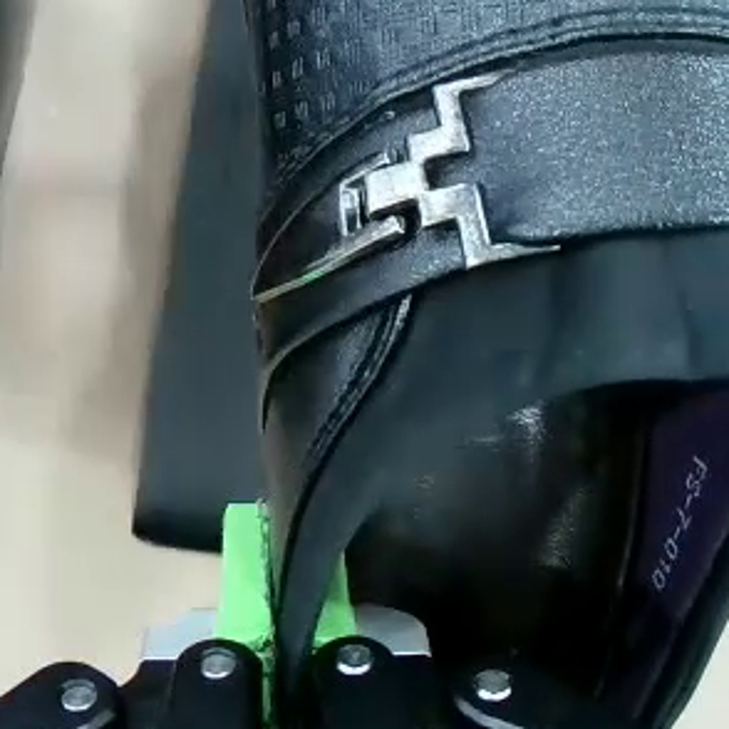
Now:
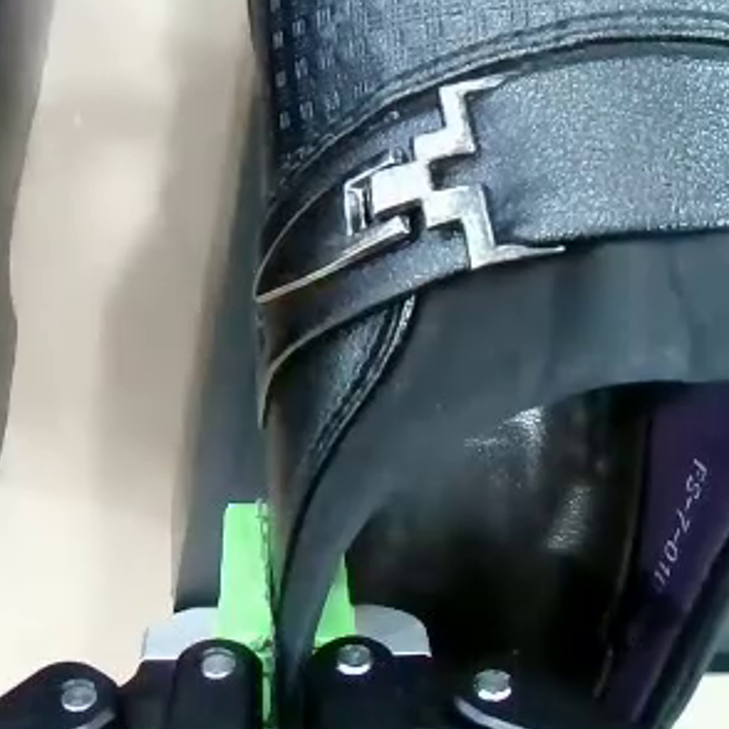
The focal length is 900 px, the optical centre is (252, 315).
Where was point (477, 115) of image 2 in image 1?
moved
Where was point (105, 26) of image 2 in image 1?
[78, 36]
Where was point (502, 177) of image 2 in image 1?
moved
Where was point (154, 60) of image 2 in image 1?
[120, 66]
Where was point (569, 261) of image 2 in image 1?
moved
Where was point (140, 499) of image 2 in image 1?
[103, 450]
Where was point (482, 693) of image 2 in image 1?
on the gripper
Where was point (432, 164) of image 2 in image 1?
moved
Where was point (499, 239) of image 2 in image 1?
moved
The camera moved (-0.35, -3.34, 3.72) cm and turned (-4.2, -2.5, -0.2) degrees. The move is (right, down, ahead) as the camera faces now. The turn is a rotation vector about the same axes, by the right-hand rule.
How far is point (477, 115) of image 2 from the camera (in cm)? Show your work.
Match in image 1: it moved, so can't triangulate
Depth ≈ 9.6 cm
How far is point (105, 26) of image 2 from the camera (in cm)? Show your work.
Match in image 1: (78, 36)
Lens distortion: too large to triangulate
Depth ≈ 26.9 cm
